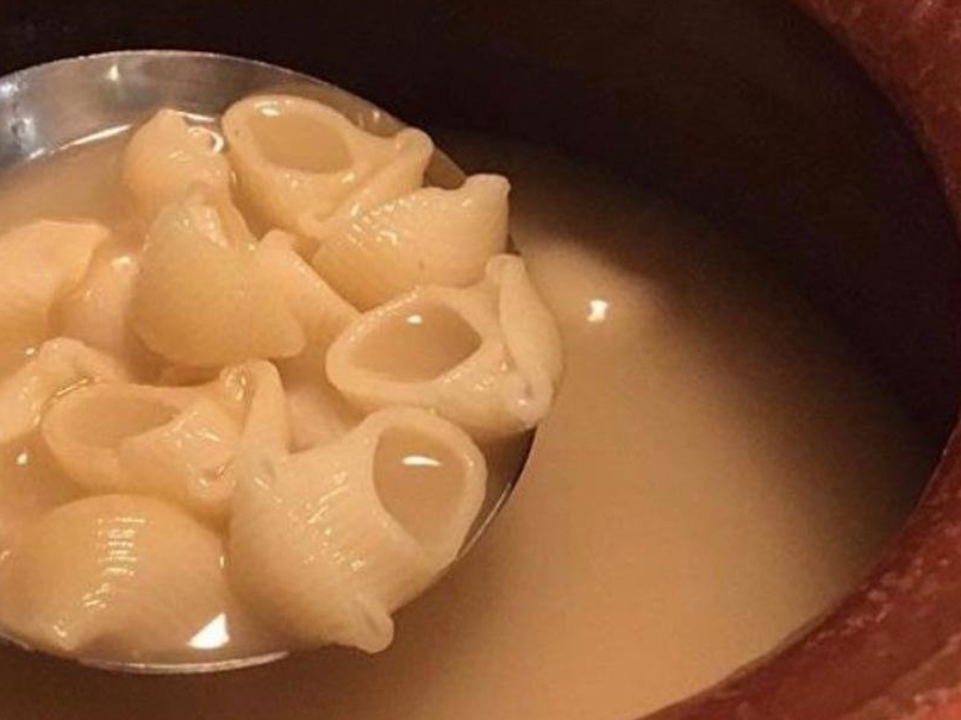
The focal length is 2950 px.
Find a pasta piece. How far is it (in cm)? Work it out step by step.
Position in the image: (353, 526)
Opposite edges: (244, 598), (473, 443)
Apparent span = √((473 − 244)² + (598 − 443)²) = 277 px
True span ≈ 2.9 cm
Distance = focal length × true span / apparent span = 2950 × 2.9 / 277 = 30.9 cm
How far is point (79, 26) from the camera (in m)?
0.370
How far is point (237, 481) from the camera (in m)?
0.312
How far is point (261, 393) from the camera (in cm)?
32.5
